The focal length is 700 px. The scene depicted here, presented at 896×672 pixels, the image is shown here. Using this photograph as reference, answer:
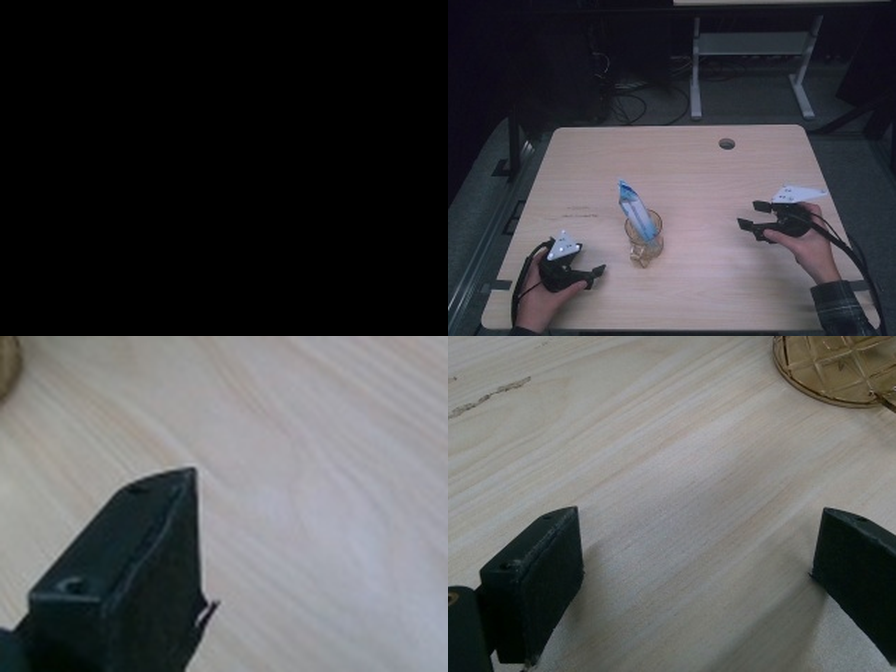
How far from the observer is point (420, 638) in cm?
18.1

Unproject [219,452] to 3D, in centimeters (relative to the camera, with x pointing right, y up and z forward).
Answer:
(-0.1, 1.7, 23.5)

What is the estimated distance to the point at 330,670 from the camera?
181 millimetres

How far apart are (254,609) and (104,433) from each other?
92 mm

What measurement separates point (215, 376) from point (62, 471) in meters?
0.064

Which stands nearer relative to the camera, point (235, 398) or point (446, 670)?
point (446, 670)

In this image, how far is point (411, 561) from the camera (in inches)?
7.67

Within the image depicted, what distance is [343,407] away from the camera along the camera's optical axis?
23.6 cm

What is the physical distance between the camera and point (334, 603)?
19.3 cm

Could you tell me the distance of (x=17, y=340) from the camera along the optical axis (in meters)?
0.280

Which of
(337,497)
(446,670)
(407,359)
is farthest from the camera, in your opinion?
(407,359)

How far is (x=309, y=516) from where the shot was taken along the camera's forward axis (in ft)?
0.696

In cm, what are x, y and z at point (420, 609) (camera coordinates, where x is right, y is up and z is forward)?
(5.4, -2.9, 18.5)

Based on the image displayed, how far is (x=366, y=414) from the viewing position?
0.762ft

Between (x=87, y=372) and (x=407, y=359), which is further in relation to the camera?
(x=87, y=372)

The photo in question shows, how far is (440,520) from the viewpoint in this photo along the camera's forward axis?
0.201m

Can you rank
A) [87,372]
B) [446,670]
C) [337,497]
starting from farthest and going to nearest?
1. [87,372]
2. [337,497]
3. [446,670]

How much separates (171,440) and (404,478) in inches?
3.20

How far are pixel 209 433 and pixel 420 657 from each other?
10.6 centimetres

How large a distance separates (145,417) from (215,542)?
0.205 ft

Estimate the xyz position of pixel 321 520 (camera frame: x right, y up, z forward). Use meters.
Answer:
(0.030, -0.005, 0.210)

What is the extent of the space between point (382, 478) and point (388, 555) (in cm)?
2.8
